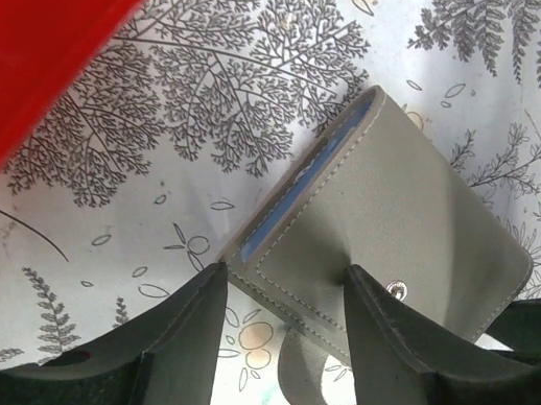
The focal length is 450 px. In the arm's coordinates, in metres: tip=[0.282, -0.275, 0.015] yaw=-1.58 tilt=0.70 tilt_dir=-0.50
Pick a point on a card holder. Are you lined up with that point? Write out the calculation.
Card holder: at (401, 213)
Going straight down, the gripper lands at: (285, 273)
Error right in the image ≈ 0.041 m
Error up in the image ≈ 0.018 m
Image right, in the arm's axes = (cos(yaw), sin(yaw)) = (cos(-1.58), sin(-1.58)) = (-0.009, -1.000)
Image up, in the arm's axes = (-sin(yaw), cos(yaw)) = (1.000, -0.009)
Move = error right × image right + error up × image up = 0.041 × (-0.009, -1.000) + 0.018 × (1.000, -0.009) = (0.018, -0.041) m
New position = tip + move = (0.282, -0.275) + (0.018, -0.041) = (0.300, -0.316) m
Length of the move = √(0.018² + (-0.041)²) = 0.045 m
Lined up (within 0.02 m)? 0.045 ≥ 0.02, so no
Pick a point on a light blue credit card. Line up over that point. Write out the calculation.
Light blue credit card: at (299, 186)
Going straight down, the gripper lands at: (285, 273)
Error right in the image ≈ 0.005 m
Error up in the image ≈ 0.029 m
Image right, in the arm's axes = (cos(yaw), sin(yaw)) = (cos(-1.58), sin(-1.58)) = (-0.009, -1.000)
Image up, in the arm's axes = (-sin(yaw), cos(yaw)) = (1.000, -0.009)
Move = error right × image right + error up × image up = 0.005 × (-0.009, -1.000) + 0.029 × (1.000, -0.009) = (0.029, -0.005) m
New position = tip + move = (0.282, -0.275) + (0.029, -0.005) = (0.311, -0.280) m
Length of the move = √(0.029² + (-0.005)²) = 0.029 m
Lined up already (within 0.02 m)? 0.029 ≥ 0.02, so no
